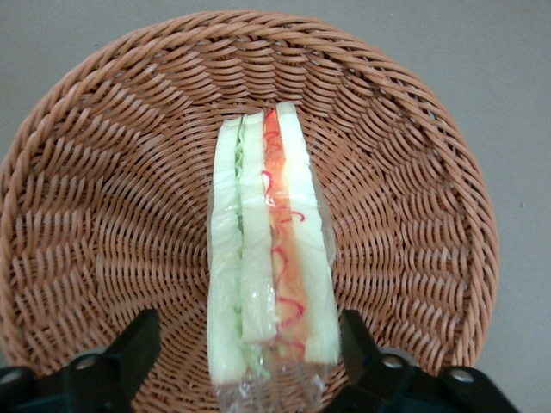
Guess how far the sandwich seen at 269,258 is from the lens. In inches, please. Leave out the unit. 5.2
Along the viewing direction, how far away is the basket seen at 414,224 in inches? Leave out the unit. 8.7
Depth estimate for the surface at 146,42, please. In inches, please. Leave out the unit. 6.9
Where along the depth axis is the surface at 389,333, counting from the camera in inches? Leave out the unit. 9.2
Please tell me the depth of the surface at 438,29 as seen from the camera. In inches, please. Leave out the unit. 9.0
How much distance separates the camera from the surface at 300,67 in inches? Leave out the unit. 7.6
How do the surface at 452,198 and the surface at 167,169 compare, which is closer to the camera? surface at 452,198
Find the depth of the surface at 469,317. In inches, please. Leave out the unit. 7.5
